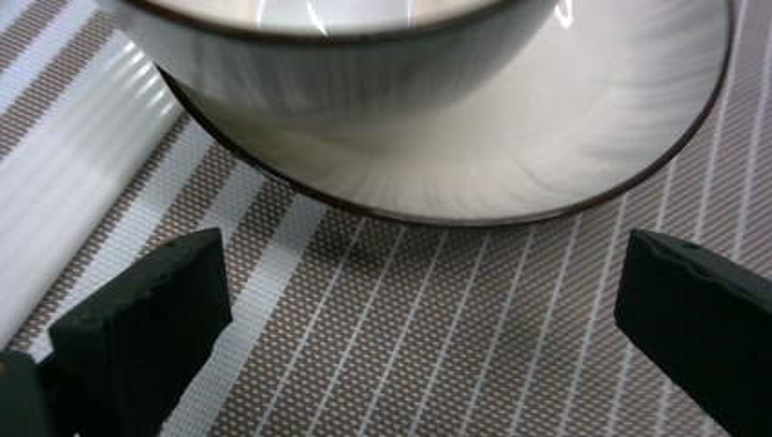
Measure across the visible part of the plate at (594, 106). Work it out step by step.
True size ≈ 13.0 cm
Edges: (254, 165), (722, 79)
Size in the image = √((722 - 254)² + (165 - 79)²) = 476 px
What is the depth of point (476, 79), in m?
0.087
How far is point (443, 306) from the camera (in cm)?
11.9
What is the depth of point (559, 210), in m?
0.096
